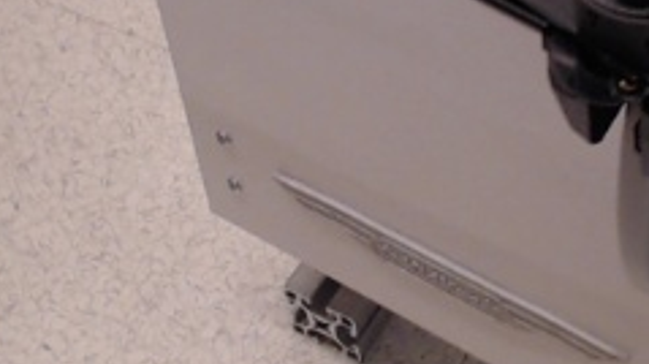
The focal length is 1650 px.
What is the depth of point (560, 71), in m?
0.434
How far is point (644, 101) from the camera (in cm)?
42.5
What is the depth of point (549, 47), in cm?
43.0
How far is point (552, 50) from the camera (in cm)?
43.0
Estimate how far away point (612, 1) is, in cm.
36.9
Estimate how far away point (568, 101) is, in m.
0.450
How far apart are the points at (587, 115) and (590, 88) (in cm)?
1.9
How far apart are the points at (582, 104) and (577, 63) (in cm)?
2.1
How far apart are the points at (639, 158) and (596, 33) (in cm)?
6.5
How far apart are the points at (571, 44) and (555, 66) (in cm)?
0.8
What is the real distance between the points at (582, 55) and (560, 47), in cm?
0.6
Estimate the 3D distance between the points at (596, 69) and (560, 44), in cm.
1.1
